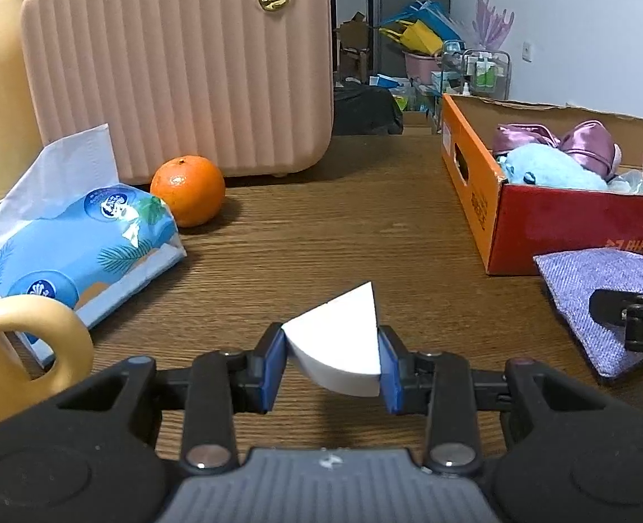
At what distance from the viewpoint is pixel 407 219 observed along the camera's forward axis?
0.337m

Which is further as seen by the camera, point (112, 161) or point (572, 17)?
point (572, 17)

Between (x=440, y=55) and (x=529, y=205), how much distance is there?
2.279 meters

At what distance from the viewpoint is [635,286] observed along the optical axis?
197 mm

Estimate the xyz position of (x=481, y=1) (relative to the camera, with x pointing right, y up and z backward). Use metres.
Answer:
(0.896, 1.444, -1.895)

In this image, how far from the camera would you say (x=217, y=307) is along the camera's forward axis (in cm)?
26.2

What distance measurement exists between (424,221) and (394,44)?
8.614 ft

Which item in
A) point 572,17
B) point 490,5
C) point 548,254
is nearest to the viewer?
point 548,254

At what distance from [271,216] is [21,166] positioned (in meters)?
0.314

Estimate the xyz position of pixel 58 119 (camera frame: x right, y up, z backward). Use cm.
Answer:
(-26.0, 13.4, -33.6)

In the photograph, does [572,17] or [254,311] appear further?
[572,17]

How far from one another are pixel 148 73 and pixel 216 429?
1.128 ft

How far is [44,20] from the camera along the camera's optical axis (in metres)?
0.275

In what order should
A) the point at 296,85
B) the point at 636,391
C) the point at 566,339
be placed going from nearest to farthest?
the point at 636,391, the point at 566,339, the point at 296,85

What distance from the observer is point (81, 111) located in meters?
0.333

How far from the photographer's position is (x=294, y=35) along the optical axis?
311mm

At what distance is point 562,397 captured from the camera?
80 millimetres

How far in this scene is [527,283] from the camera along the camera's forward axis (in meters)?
0.264

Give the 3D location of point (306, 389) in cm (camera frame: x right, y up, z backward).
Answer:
(-0.8, -6.6, -20.8)

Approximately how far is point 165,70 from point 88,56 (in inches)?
3.12

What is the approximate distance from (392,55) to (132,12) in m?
2.686

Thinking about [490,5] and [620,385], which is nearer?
[620,385]

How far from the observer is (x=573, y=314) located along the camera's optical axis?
21.2 cm
